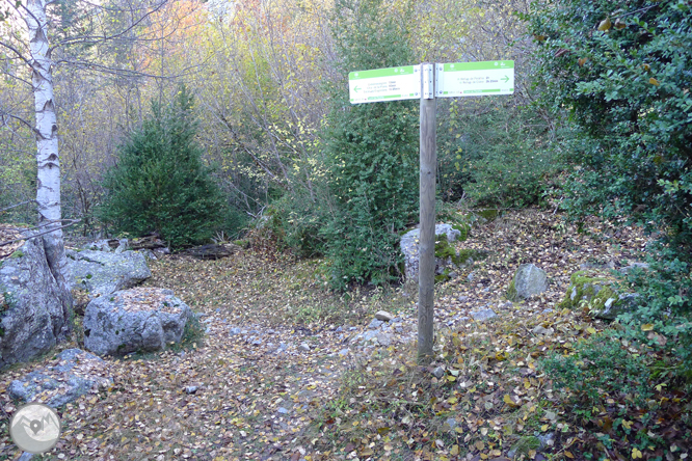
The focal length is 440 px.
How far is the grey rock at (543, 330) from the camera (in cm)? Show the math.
Edges: (533, 328), (553, 332)
True span ≈ 18.3 cm
Span in the image = √((553 − 533)² + (332 − 328)²) = 20 px
Distance from the camera = focal length × true span ÷ span in the image = 440 × 18.3 ÷ 20 = 402.6 cm
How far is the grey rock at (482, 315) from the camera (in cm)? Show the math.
Edges: (472, 318), (494, 311)
True span ≈ 25.5 cm
Span in the image = √((494 − 472)² + (318 − 311)²) = 23 px
Distance from the camera = focal length × true span ÷ span in the image = 440 × 25.5 ÷ 23 = 487.8 cm
